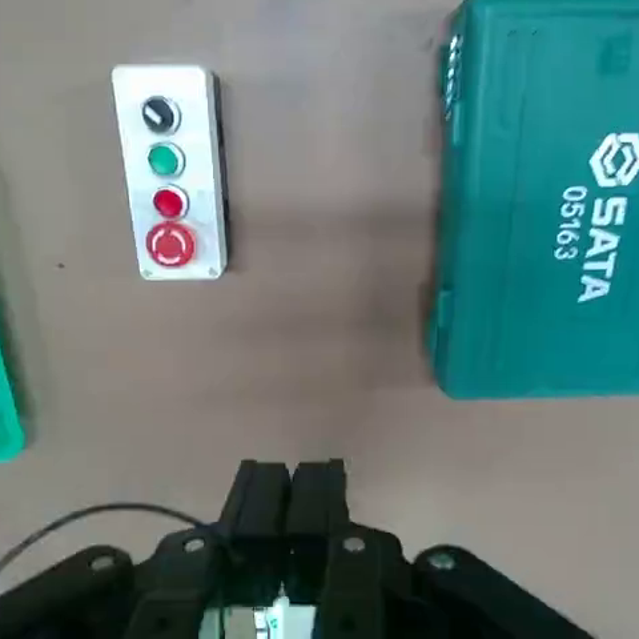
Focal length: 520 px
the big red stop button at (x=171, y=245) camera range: 42.0 cm
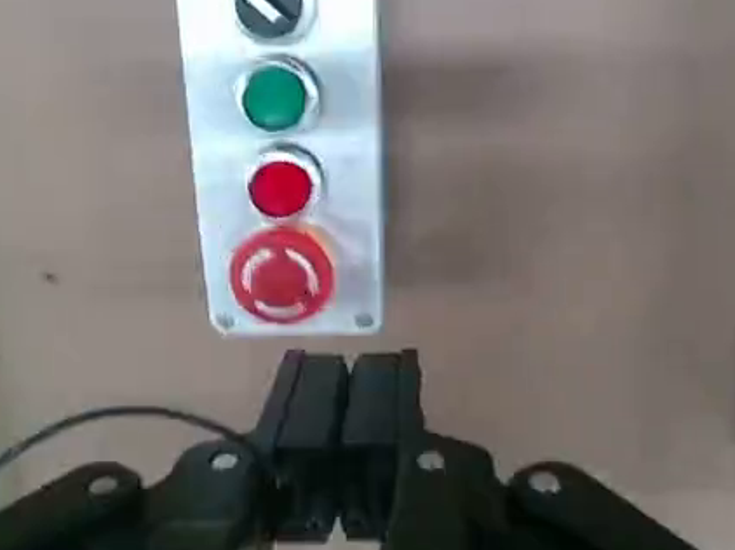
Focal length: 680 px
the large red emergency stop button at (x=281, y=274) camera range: 24.8 cm
